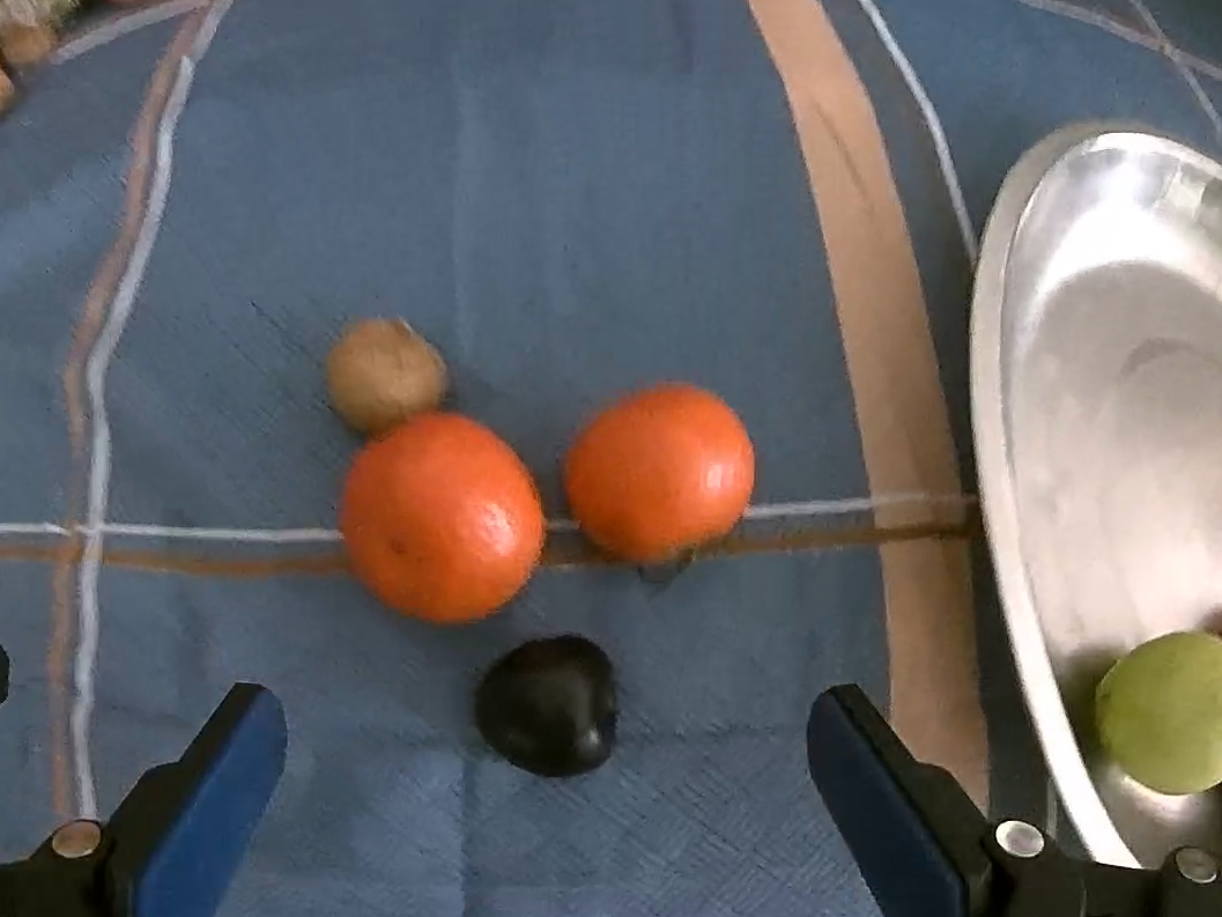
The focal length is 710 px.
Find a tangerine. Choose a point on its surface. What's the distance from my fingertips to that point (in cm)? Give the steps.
Where the fingertips would meet: at (546, 694), depth ≈ 12.9 cm
Tangerine: at (438, 504), depth ≈ 12.3 cm
Forward = object depth - fingertip depth = 12.3 - 12.9 = -0.6 cm
Right of the fingertips ≈ -1.9 cm
Down from the fingertips ≈ -3.5 cm
Straight-line distance = √(forward² + right² + down²) = √((-0.6)² + (-1.9)² + (-3.5)²) = 4.0 cm
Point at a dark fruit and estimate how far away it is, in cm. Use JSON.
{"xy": [547, 697], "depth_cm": 12.6}
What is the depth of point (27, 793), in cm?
14.3
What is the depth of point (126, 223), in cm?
18.4
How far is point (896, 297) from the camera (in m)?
0.157
